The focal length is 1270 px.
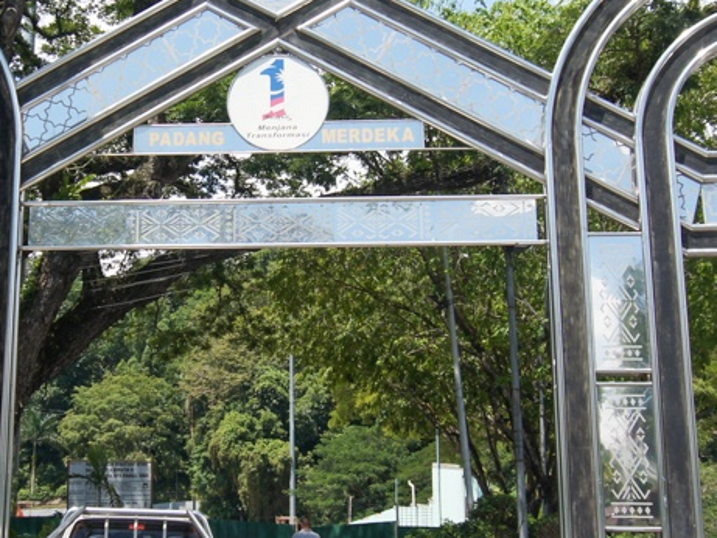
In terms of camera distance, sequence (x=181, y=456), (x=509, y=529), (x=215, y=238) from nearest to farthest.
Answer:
(x=215, y=238), (x=509, y=529), (x=181, y=456)

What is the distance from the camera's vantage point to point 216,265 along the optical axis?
21.5 meters

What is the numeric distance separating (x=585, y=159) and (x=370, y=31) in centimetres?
291

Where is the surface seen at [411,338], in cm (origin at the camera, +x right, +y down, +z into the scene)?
(98, 128, 2380)

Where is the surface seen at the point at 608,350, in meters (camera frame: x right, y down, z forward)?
(2.70, 0.88, 13.85)

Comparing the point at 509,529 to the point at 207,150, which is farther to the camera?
the point at 509,529

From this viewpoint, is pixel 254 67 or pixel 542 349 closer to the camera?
pixel 254 67

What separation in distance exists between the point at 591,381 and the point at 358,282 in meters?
10.1

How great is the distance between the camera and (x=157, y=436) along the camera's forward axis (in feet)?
197

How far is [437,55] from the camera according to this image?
14.8 m

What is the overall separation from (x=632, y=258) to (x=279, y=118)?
4.28 m

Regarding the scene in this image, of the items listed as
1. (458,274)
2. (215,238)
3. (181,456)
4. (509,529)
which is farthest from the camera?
(181,456)

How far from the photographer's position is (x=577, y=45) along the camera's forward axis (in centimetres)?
1457

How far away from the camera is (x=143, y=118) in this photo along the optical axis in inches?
584

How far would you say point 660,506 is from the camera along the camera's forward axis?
13.4 metres

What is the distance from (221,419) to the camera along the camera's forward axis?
5972 cm

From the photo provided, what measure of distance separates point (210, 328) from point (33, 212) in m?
9.47

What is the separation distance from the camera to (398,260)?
2429 cm

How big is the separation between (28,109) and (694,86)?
1193 cm

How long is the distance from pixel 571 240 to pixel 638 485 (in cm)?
272

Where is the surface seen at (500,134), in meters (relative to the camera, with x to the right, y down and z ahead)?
(1.63, -1.55, 14.62)

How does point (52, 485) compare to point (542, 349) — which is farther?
point (52, 485)

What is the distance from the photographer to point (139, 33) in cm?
1492
